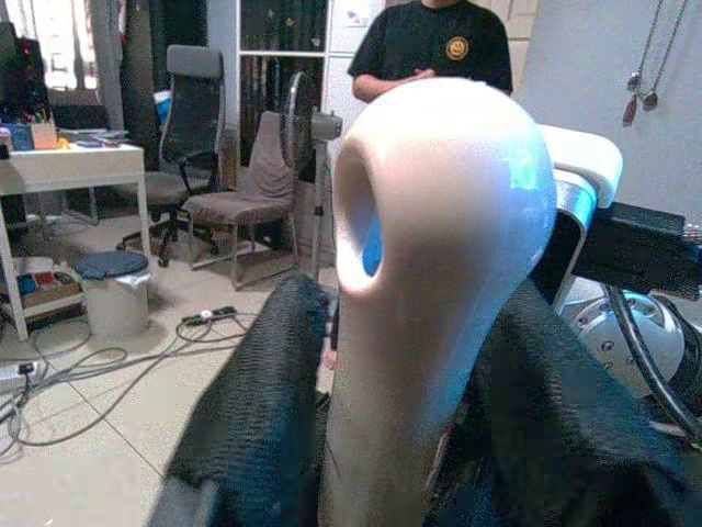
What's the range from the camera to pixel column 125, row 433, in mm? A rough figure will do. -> 1185 millimeters
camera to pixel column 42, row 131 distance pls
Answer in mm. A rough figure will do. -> 1416 millimeters
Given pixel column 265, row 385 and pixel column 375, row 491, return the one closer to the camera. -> Pixel column 265, row 385
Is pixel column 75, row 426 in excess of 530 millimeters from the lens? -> Yes
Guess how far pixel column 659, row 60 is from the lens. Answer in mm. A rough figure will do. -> 1145 millimeters
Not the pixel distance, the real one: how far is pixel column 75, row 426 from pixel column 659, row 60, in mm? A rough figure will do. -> 1817 millimeters
